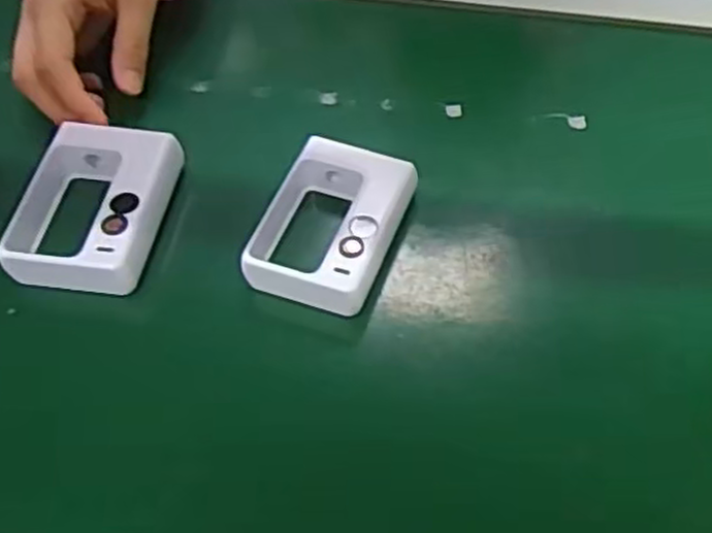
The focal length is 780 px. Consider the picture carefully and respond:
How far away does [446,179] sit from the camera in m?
0.468

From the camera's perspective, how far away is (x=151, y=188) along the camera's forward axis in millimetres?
442

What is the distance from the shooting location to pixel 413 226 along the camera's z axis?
449mm

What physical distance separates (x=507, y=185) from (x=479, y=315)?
0.097m

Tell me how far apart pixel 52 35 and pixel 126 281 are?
150 millimetres

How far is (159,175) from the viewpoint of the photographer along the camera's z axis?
449 mm

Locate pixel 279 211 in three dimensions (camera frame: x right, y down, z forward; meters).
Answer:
(-0.039, -0.029, 0.436)

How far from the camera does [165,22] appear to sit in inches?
21.06

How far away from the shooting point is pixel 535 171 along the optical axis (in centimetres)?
47.0

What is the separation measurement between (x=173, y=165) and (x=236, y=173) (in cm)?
3.4

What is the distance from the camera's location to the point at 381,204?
42.5 cm

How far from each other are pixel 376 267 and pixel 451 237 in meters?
0.052

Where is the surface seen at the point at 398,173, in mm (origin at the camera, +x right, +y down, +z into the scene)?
(25, -51, 434)

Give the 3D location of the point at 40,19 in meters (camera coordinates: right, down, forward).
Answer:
(-0.169, -0.135, 0.465)

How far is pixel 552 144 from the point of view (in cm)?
48.2

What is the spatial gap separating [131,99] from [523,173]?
0.788 feet

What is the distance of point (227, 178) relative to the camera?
0.468 meters

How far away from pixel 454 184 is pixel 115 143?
0.188 meters
